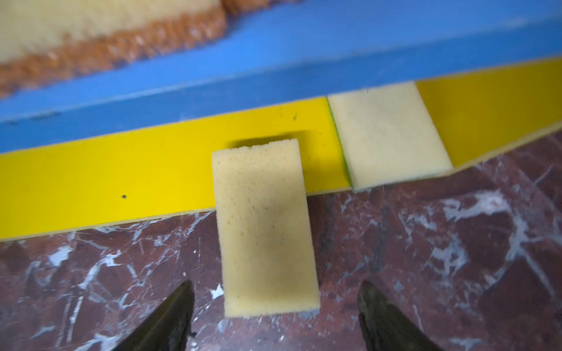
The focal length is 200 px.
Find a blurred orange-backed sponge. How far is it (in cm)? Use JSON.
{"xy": [106, 39], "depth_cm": 3.9}
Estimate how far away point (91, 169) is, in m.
0.19
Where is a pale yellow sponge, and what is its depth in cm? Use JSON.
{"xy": [264, 231], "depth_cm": 14.1}
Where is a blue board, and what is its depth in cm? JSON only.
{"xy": [274, 60], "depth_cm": 4.4}
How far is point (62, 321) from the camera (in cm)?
17.0
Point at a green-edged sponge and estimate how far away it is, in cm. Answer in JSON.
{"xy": [389, 137], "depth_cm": 15.4}
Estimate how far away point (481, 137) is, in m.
0.13
